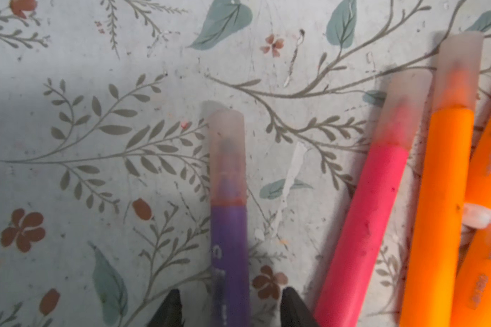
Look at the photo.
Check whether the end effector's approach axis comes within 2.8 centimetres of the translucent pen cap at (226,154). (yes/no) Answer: No
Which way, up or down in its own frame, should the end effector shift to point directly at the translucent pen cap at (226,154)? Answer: You'd move up.
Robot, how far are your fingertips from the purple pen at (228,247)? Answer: 2.0 centimetres away.
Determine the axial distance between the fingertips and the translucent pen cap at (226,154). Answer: 3.7 centimetres or so.
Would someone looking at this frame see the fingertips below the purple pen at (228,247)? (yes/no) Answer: Yes.
